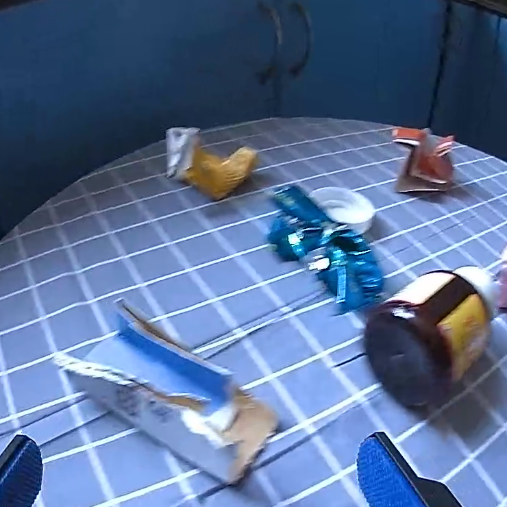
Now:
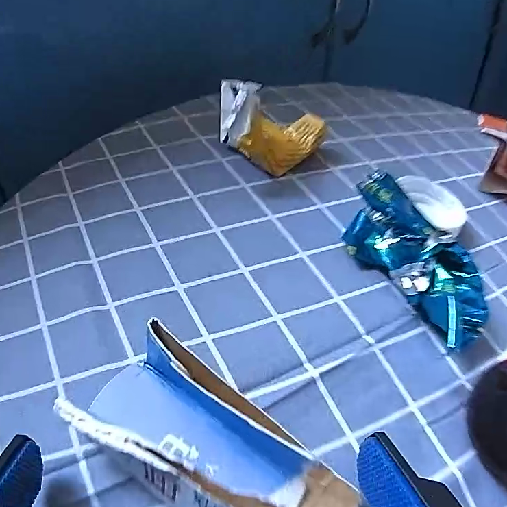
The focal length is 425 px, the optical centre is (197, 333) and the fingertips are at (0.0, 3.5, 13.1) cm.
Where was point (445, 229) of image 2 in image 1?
[348, 222]
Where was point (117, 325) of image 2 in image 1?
[96, 314]
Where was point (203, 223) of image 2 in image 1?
[159, 239]
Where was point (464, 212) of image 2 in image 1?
[375, 209]
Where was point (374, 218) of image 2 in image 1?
[290, 221]
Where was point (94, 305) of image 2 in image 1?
[80, 301]
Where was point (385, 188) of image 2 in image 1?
[291, 196]
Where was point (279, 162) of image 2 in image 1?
[218, 188]
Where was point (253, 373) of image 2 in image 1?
[197, 337]
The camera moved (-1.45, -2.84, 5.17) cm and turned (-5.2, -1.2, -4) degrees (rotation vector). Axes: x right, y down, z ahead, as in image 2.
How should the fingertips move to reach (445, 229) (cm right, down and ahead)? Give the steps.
Same point in image 1: (348, 222)
Lens distortion: too large to triangulate
Estimated depth ≈ 17.1 cm
Right of the camera ≈ 11.7 cm
Down from the camera ≈ -4.9 cm
Offset = (right, down, depth) - fingertips = (11.7, -4.9, 17.1) - (0.0, 3.5, 13.1) = (11.7, -8.4, 4.0) cm
Between the fingers? no
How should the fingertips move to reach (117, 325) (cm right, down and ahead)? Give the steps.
Same point in image 1: (96, 314)
Lens distortion: small
With the camera's turn undone = (96, 314) rotated by (5.2, 1.2, 4) degrees = (107, 269)
Disparity in y = 269 - 325 = -56 px
Pixels from centre = 269 - 333 = -64 px
Depth = (focal length × move down - pixels from centre × move ahead) / disparity = (425 × (-2.84) - (-64) × 5.17) / (-56) = (-1207 - (-330.88)) / (-56) = -876.12 / (-56) = 15.6 cm
Right of the camera = (x - centre x) × depth / focal length = (117 - 197) × 15.6 / 425 = -2.9 cm
Down from the camera = (y - centre y) × depth / focal length = (325 - 333) × 15.6 / 425 = -0.3 cm
Offset = (right, down, depth) - fingertips = (-2.9, -0.3, 15.6) - (0.0, 3.5, 13.1) = (-2.9, -3.8, 2.5) cm
Between the fingers? no
